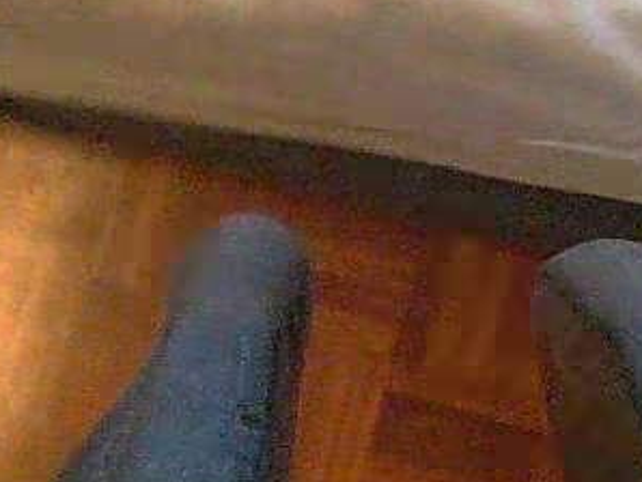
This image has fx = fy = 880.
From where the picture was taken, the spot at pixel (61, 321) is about 71.3 cm away.
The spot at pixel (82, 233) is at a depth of 70.8 cm.
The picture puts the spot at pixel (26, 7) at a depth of 29.0 cm.
